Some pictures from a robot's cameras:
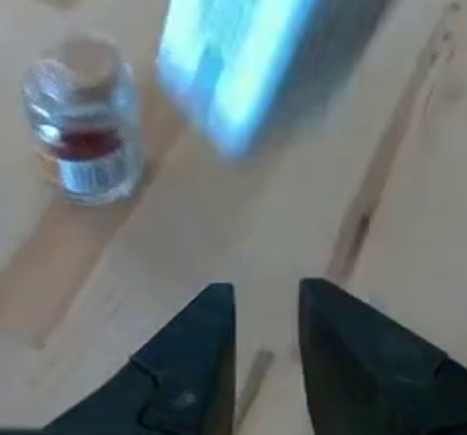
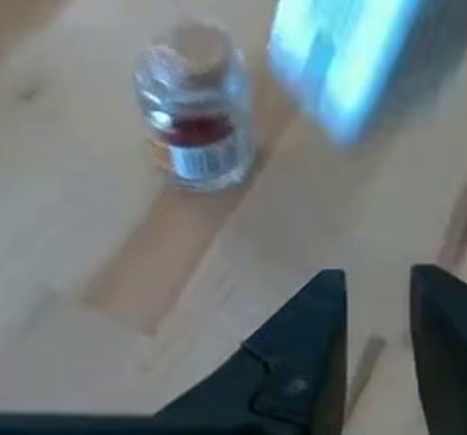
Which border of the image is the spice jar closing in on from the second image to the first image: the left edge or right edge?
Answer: left edge
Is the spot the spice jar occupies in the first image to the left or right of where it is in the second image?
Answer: left
